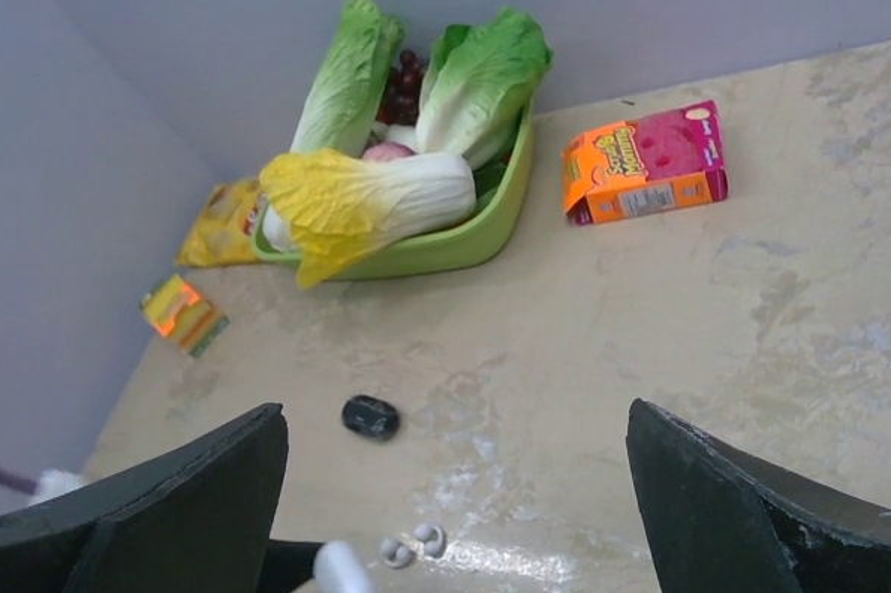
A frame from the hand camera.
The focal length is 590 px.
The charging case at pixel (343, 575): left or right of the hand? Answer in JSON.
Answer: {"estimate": "left"}
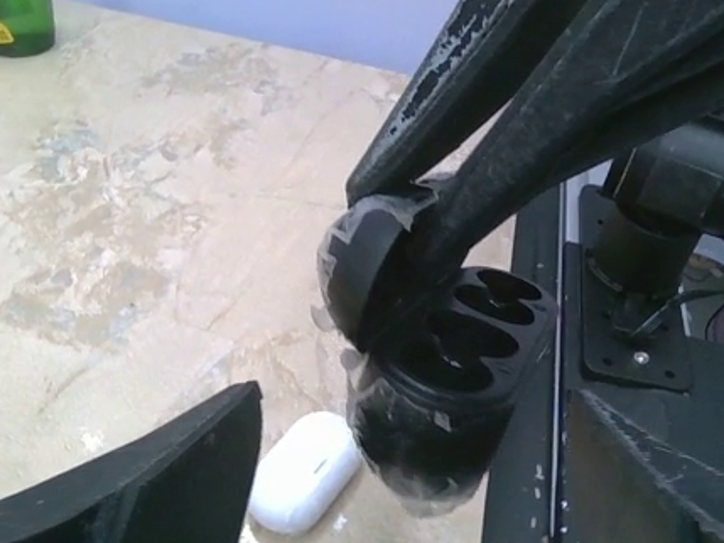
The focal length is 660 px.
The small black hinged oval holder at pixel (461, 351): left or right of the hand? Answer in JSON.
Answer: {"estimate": "right"}
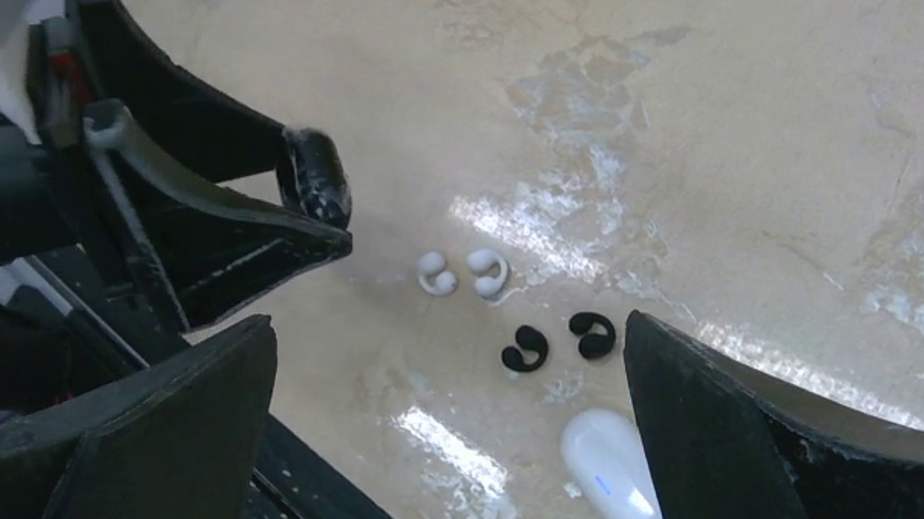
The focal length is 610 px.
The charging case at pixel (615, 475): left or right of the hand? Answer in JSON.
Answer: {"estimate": "right"}
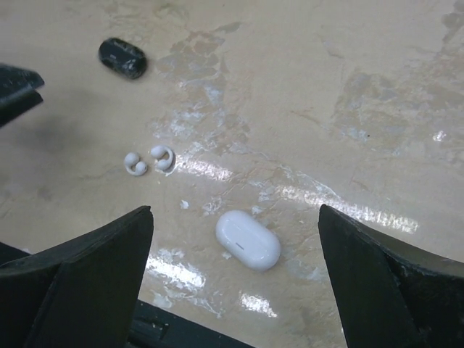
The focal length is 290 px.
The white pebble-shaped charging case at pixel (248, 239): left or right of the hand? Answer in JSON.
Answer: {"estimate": "right"}
